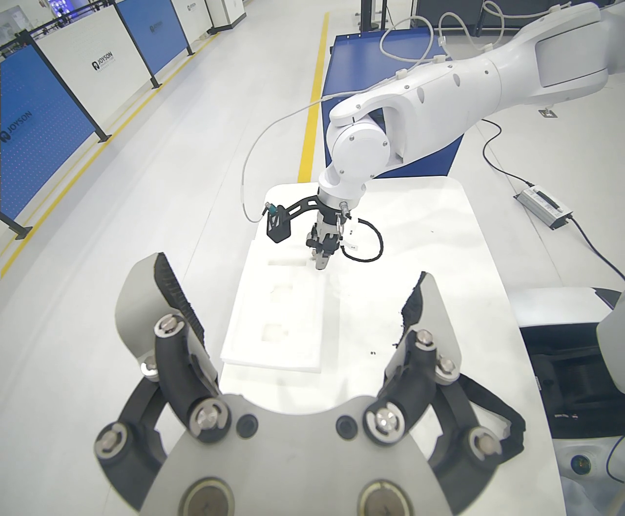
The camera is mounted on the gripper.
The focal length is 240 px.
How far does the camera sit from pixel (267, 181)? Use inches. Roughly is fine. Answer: 69 in
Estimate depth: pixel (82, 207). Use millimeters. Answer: 2000 mm
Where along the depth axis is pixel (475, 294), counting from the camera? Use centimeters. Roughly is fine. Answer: 49 cm
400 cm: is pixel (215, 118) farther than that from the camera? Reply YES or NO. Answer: NO
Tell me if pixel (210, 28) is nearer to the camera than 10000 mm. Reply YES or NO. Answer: YES
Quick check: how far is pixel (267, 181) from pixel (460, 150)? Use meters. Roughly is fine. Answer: 1.44 m
